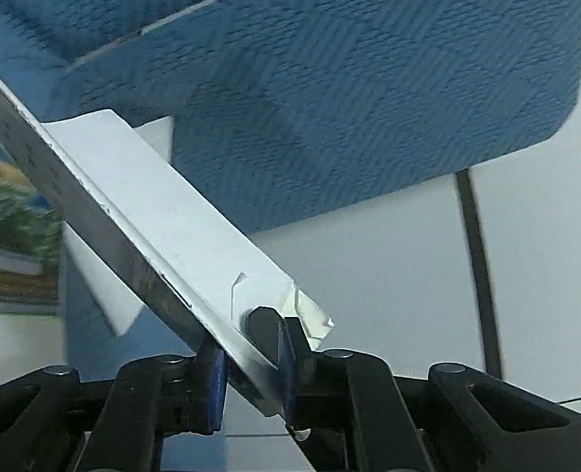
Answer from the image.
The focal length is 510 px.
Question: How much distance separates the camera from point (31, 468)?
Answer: 6.1 cm.

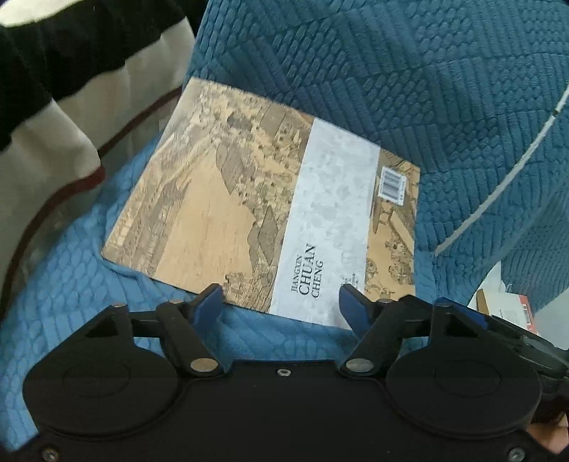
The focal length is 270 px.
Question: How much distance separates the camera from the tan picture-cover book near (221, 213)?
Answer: 20.8 cm.

